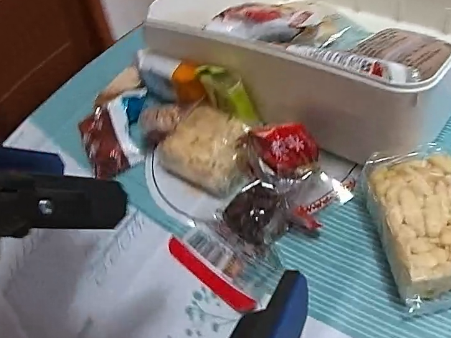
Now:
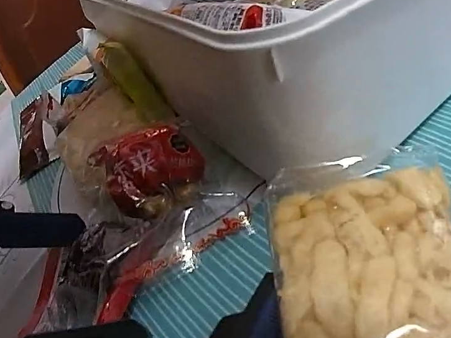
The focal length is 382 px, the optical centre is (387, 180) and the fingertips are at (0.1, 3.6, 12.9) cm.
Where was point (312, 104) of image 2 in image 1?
[418, 119]
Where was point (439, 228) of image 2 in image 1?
out of view
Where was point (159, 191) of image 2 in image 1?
[304, 162]
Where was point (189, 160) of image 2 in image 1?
[314, 146]
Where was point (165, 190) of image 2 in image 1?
[306, 162]
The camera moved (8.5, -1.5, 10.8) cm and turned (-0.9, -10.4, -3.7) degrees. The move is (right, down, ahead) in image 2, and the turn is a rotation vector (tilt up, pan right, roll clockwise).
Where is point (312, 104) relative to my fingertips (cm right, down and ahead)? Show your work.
In image 1: (418, 119)
Lens distortion: small
With the camera's turn undone = (418, 119) rotated by (0.9, 10.4, 3.7) degrees = (494, 115)
Shift in x = 494 - 312 = 182 px
Pixels from centre = 494 - 387 = 107 px
Depth = (focal length · move right - pixels from centre · move ahead) / shift = (382 · 8.5 - 107 · 10.8) / 182 = (3247 - 1155.6) / 182 = 2091.4 / 182 = 11.5 cm
Right of the camera = (x - centre x) · depth / focal length = (312 - 387) · 11.5 / 382 = -2.3 cm
Down from the camera = (y - centre y) · depth / focal length = (104 - 180) · 11.5 / 382 = -2.3 cm
Offset = (right, down, depth) - fingertips = (-2.3, -2.3, 11.5) - (0.1, 3.6, 12.9) = (-2.4, -5.9, -1.4) cm
Between the fingers? no
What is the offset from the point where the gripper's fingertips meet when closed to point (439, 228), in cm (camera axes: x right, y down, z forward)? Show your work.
In image 1: out of view, so can't triangulate
Depth by eye ≈ 11.0 cm
Right of the camera = (x - centre x) · depth / focal length = (439 - 387) · 11.0 / 382 = 1.5 cm
Down from the camera = (y - centre y) · depth / focal length = (228 - 180) · 11.0 / 382 = 1.4 cm
Offset = (right, down, depth) - fingertips = (1.5, 1.4, 11.0) - (0.1, 3.6, 12.9) = (1.4, -2.2, -1.9) cm
Between the fingers? no
